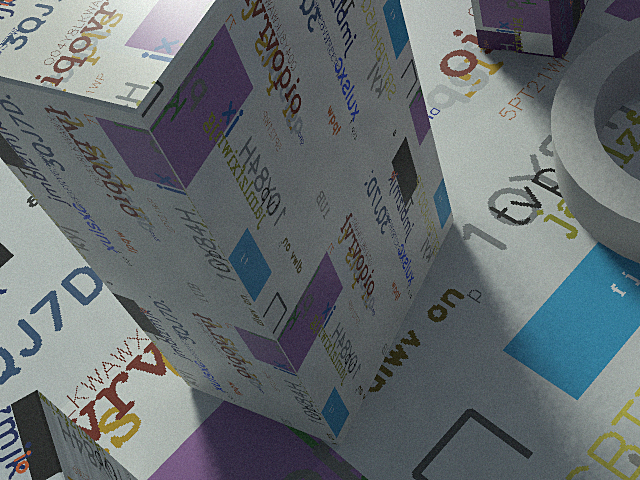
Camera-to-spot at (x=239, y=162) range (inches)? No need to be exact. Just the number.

9

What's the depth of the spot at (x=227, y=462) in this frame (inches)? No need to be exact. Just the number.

13

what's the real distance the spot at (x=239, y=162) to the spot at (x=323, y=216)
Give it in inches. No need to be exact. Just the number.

2

